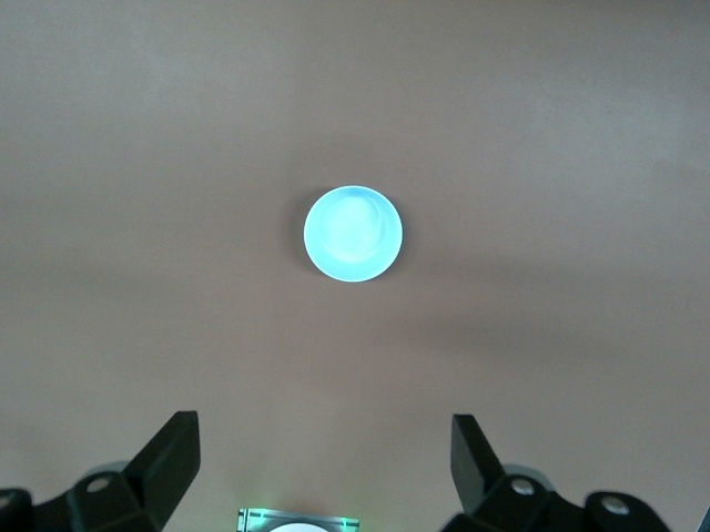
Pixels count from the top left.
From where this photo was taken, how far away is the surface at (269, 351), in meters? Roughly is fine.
0.61

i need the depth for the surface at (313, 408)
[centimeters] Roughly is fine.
63

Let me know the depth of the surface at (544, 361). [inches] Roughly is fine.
25

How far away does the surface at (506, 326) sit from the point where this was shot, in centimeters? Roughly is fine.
61

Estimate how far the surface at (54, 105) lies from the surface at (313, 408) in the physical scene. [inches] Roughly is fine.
20

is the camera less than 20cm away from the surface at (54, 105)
no

